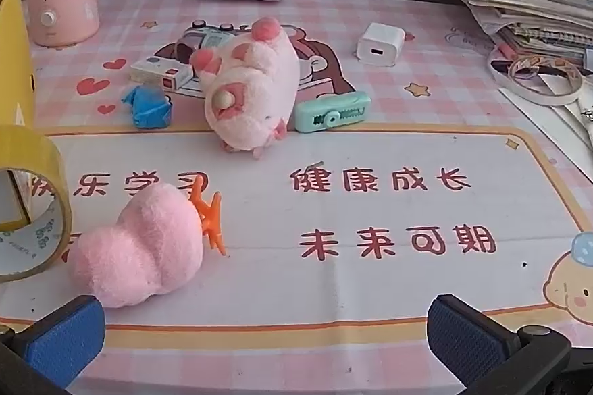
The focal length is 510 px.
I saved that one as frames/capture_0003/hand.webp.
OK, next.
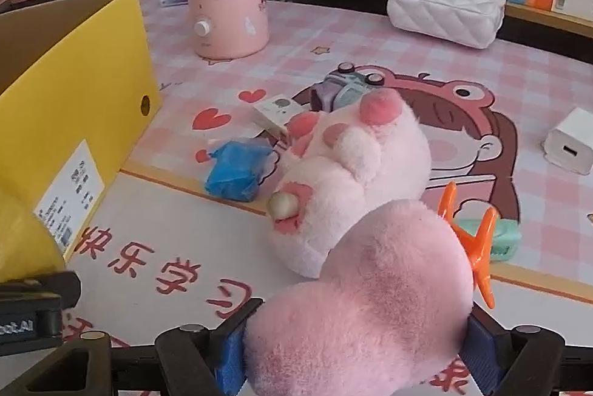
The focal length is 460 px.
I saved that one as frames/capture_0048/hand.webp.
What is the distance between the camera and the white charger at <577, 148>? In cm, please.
31.5
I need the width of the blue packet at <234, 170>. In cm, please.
3.4
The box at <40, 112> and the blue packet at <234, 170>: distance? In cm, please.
13.0
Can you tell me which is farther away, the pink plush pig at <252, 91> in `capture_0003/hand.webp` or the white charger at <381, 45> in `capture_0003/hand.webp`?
white charger
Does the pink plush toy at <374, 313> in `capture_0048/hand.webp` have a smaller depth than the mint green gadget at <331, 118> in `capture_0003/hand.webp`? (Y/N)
Y
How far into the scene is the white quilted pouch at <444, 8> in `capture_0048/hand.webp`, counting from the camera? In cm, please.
44.1
